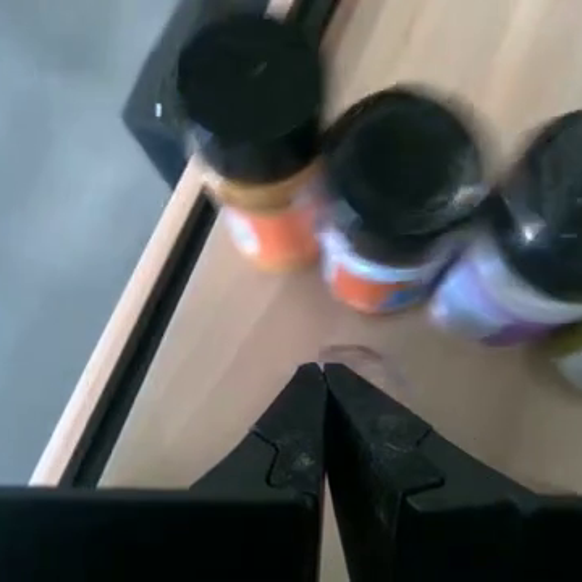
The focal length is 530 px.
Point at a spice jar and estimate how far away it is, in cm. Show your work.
Pixel: (401, 156)
Opposite edges: (327, 197), (477, 203)
Apparent size = √((477 - 327)² + (203 - 197)²) = 150 px
Real size ≈ 3.7 cm
Depth = focal length × real size / apparent size = 530 × 3.7 / 150 = 13.1 cm
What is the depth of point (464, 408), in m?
0.21
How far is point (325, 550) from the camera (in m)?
0.20
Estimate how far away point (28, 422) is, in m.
1.11
